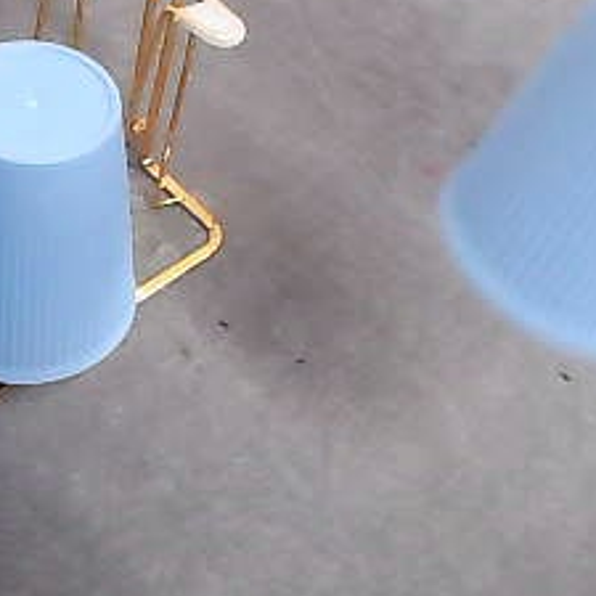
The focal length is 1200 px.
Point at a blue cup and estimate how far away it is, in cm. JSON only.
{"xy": [27, 170], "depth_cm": 37.7}
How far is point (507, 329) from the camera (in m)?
0.585
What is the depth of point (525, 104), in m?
0.329
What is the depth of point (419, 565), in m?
0.490
